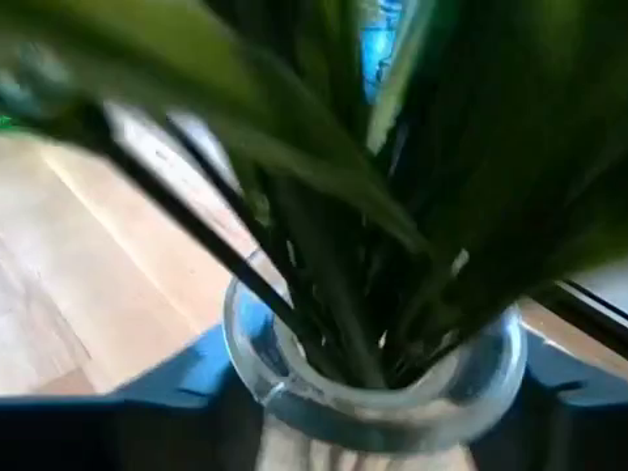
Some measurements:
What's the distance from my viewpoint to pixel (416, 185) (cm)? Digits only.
6
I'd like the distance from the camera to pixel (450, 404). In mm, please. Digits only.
74
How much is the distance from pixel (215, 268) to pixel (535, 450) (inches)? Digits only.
9
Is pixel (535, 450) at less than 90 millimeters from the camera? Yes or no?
Yes
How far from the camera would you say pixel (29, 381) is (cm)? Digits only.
19
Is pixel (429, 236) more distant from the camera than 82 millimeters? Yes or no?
No
